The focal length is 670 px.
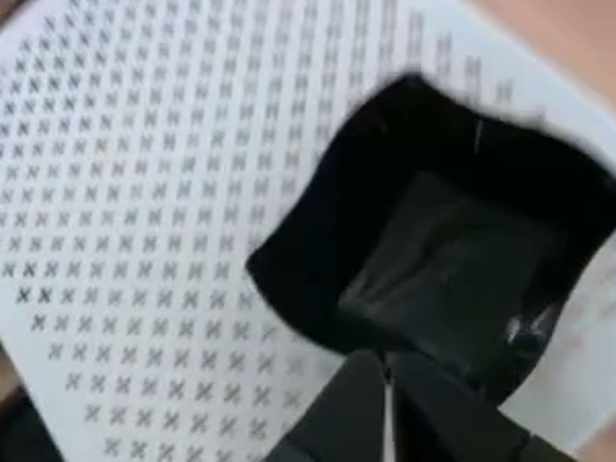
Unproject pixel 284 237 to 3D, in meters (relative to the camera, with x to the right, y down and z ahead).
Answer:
(-0.007, 0.002, 0.211)

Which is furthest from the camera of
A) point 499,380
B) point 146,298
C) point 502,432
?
point 146,298

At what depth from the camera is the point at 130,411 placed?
0.810ft

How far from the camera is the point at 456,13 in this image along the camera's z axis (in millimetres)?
262

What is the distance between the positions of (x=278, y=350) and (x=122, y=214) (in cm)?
9.3

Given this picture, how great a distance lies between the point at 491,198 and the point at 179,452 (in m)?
0.138

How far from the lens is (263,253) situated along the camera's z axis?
21.1 cm

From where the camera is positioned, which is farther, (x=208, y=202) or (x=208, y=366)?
(x=208, y=202)

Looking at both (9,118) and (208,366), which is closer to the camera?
(208,366)

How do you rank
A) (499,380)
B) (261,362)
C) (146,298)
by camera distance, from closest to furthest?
(499,380) < (261,362) < (146,298)

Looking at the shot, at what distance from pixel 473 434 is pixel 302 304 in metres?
0.132

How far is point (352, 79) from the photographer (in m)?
0.267

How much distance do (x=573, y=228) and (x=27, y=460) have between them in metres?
0.373

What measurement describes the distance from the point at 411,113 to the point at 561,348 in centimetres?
8.7

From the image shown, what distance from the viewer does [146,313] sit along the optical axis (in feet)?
0.853

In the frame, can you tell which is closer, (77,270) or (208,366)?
(208,366)

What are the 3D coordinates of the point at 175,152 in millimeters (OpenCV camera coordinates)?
(-54, -32, 283)

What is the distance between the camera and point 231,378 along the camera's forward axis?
238 millimetres

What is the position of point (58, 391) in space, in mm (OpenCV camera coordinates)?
(-96, 62, 260)

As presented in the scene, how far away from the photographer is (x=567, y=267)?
18.8cm

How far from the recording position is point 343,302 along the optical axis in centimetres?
20.7

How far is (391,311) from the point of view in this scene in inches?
8.01

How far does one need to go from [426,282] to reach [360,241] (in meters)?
0.025
